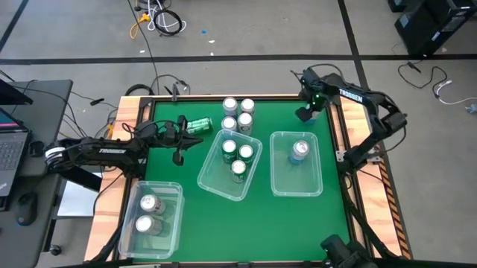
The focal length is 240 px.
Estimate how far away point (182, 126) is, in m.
0.912
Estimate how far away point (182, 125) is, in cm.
91.3
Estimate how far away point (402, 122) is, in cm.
68.5
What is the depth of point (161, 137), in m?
0.873
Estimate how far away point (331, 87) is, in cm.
81.8
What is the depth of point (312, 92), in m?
0.990
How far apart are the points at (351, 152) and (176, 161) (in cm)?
65.2
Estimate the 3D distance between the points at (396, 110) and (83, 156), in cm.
95.8
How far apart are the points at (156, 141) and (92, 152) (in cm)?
20.8
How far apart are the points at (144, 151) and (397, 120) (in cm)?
82.5
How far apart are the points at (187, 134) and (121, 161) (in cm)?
26.3
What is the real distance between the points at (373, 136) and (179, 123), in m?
0.670
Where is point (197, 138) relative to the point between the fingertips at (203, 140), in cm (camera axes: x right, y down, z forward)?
-2.1, -0.8, -0.5
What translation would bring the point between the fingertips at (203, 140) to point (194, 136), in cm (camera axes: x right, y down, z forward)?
-3.3, -1.4, -0.3
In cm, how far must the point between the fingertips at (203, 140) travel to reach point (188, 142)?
5.3
